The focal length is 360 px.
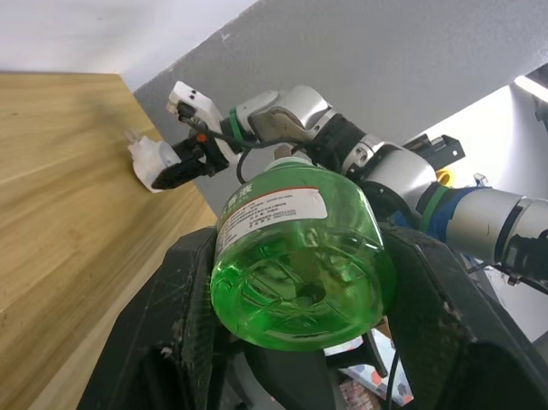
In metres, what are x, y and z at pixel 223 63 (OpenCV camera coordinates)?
(-0.101, -0.278, 0.704)

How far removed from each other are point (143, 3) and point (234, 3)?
0.24m

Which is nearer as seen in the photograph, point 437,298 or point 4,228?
point 437,298

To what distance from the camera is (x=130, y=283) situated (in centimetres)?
35.4

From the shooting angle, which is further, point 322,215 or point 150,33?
point 150,33

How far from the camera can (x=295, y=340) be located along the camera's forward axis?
0.09 m

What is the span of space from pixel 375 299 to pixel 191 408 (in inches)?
1.74

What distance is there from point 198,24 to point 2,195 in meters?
0.41

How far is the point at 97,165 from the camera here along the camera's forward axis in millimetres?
397

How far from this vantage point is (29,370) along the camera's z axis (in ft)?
0.74

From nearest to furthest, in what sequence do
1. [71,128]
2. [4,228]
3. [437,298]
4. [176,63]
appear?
[437,298]
[4,228]
[71,128]
[176,63]

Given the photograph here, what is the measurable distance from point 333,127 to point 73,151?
0.27m

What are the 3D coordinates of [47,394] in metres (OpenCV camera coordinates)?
(-0.147, 0.123, 0.229)

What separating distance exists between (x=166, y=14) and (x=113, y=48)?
0.08 meters

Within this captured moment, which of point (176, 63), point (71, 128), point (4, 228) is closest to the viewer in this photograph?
point (4, 228)

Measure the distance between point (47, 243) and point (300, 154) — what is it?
0.25 m

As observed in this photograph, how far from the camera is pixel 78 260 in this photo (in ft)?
1.01

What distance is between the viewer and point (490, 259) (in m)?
0.30

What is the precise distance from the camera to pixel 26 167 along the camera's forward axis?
30.6 cm

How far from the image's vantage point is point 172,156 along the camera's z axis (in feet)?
1.48

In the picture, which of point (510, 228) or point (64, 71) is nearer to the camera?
point (510, 228)

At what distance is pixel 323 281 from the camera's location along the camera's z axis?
0.08 meters

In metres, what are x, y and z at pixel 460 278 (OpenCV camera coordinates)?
(0.034, 0.014, 0.066)
